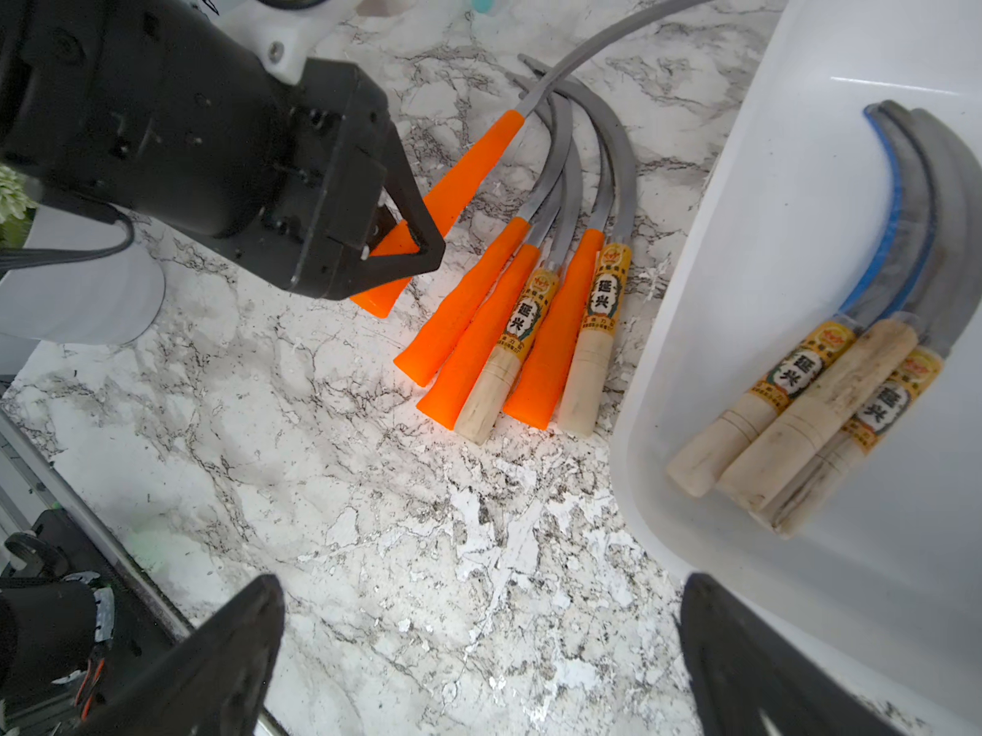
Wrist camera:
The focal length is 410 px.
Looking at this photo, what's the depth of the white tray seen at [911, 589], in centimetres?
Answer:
22.0
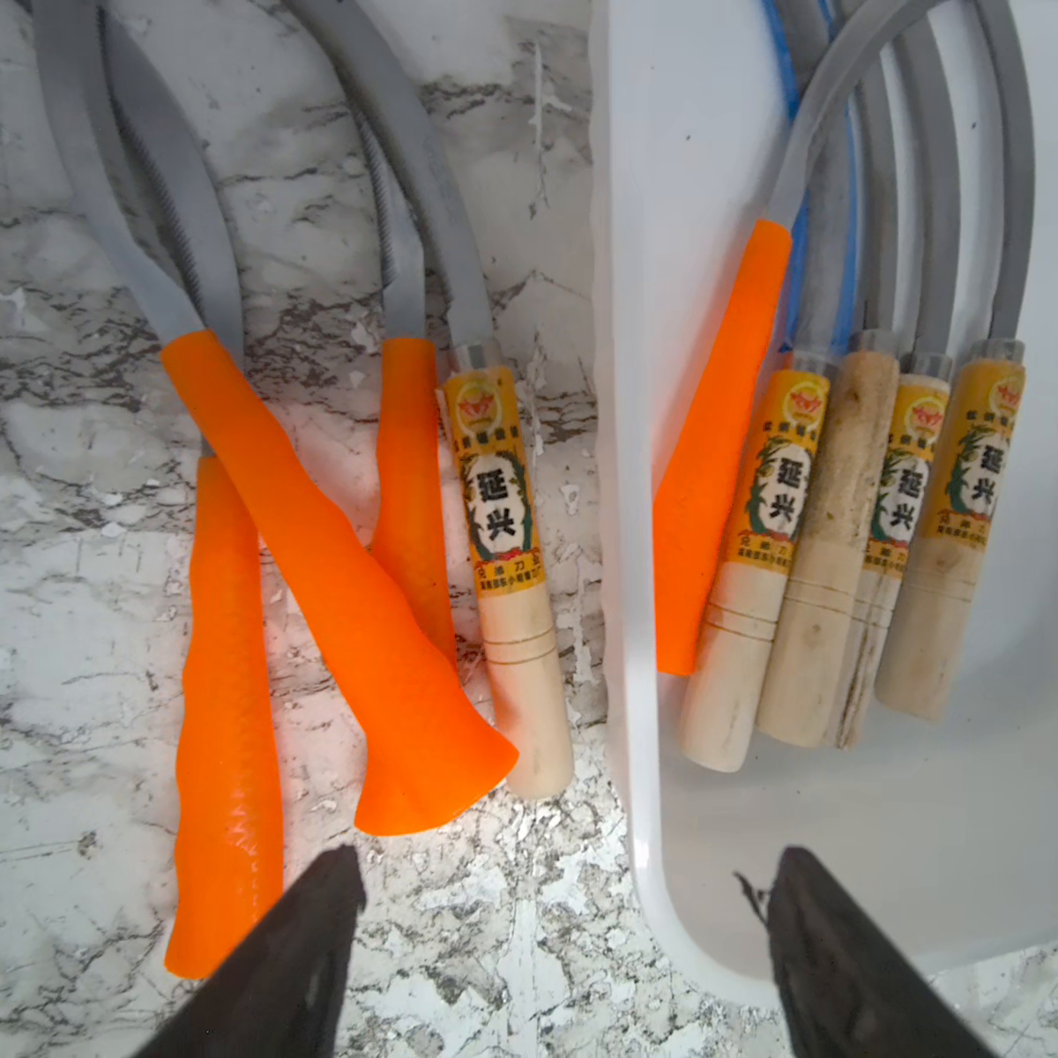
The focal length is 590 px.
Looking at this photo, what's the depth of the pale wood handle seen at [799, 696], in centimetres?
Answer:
19.7
